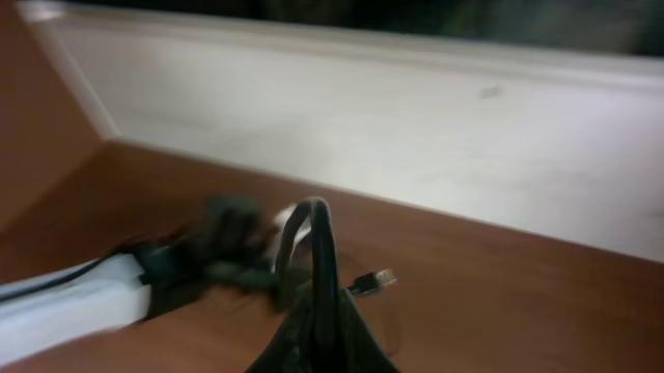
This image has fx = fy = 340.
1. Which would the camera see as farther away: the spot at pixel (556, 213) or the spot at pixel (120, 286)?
That's the spot at pixel (556, 213).
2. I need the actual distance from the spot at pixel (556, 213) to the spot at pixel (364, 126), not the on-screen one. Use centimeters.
Somewhere around 44.1 cm.
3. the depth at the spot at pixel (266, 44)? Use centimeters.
About 66.3 cm from the camera.
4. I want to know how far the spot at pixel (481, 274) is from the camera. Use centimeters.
Somewhere near 70.1 cm.
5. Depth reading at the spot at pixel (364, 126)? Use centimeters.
About 71.4 cm.
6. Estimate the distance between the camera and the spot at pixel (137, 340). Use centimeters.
Estimated at 63.5 cm.
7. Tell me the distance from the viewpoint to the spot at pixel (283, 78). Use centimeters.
Somewhere near 70.1 cm.
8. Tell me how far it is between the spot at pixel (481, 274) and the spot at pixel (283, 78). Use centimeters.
Around 58.2 cm, point to point.
